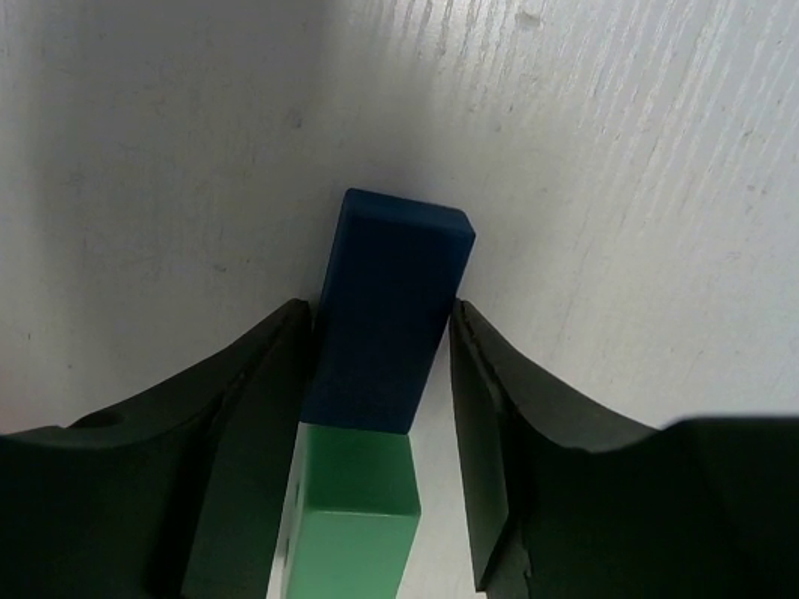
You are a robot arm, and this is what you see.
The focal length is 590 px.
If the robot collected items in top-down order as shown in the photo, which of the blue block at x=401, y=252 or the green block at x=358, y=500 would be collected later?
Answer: the green block
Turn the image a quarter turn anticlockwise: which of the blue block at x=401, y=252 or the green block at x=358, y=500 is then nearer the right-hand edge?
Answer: the green block
